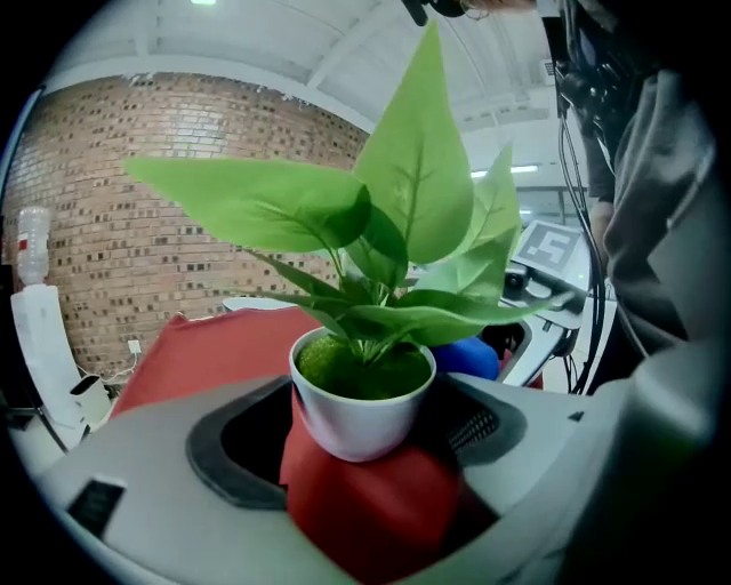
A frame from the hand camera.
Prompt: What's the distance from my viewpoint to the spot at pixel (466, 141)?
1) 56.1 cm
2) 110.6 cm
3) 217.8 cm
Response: 3

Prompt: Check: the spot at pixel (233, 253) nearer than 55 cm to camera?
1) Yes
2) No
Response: 2

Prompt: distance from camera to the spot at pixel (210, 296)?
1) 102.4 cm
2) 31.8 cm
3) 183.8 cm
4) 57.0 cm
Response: 1

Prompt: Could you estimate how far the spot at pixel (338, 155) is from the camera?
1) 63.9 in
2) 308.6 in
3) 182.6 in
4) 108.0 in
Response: 1

